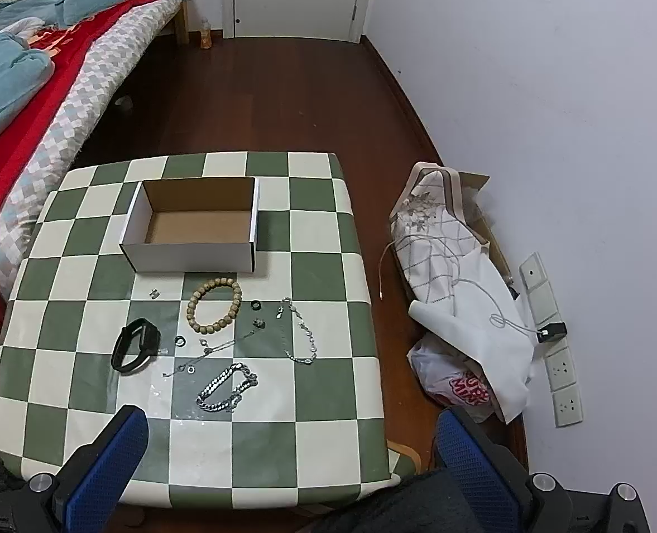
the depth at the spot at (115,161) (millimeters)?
1163 millimeters, roughly.

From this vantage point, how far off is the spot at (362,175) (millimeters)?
The camera is 1301 millimeters from the spot at (362,175).

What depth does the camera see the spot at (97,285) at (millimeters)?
It's 422 millimeters away.

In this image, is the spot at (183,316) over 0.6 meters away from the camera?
Nope

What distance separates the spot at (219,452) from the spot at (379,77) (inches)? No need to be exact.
Somewhere around 81 inches.

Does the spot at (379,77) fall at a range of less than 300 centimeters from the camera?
Yep

